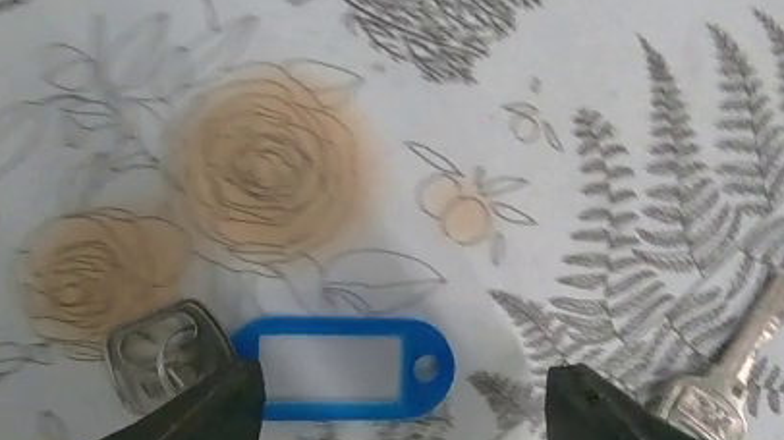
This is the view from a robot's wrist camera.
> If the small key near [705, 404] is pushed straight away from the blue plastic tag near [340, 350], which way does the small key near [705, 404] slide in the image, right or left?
right
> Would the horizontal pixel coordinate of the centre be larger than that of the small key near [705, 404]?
no
